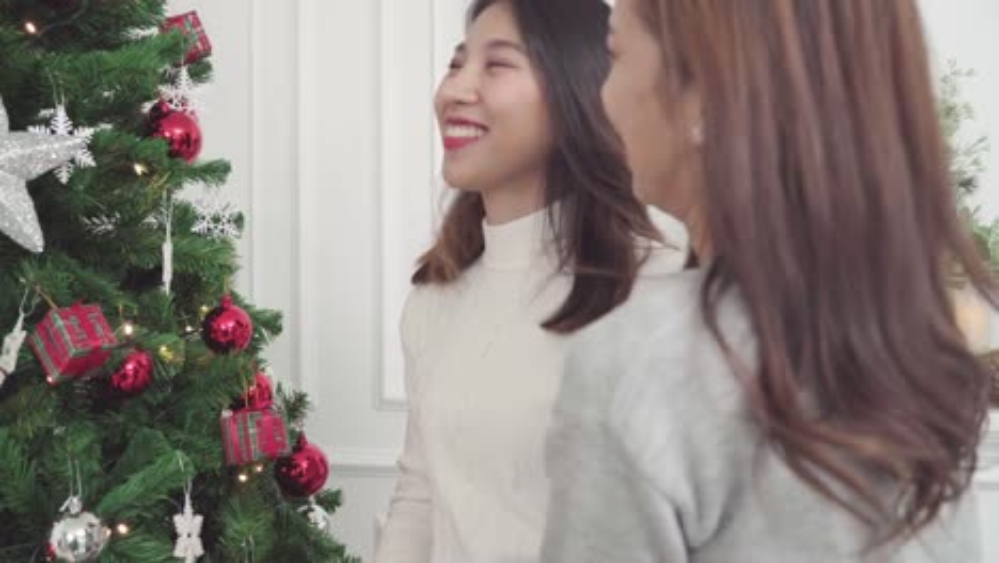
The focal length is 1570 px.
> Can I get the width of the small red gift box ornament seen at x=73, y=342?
6cm
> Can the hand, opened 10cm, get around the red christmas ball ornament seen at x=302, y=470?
yes
